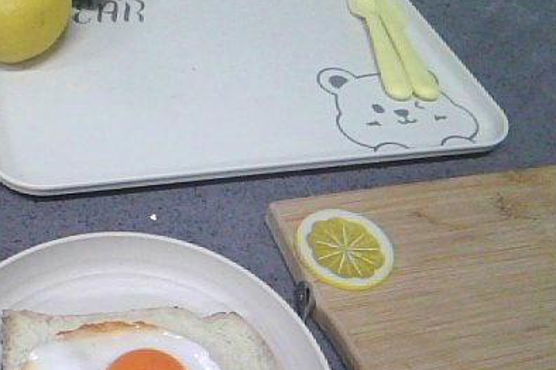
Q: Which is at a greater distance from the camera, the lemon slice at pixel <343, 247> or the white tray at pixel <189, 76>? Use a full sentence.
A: Comparing the white tray at pixel <189, 76> and the lemon slice at pixel <343, 247>, the more distant object is the white tray.
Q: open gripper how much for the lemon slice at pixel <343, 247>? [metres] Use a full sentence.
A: The true width of the lemon slice at pixel <343, 247> is 0.057 m.
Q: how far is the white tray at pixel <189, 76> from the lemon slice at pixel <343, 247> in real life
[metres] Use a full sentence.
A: The vector from the lemon slice at pixel <343, 247> to the white tray at pixel <189, 76> has a length of 0.190 m.
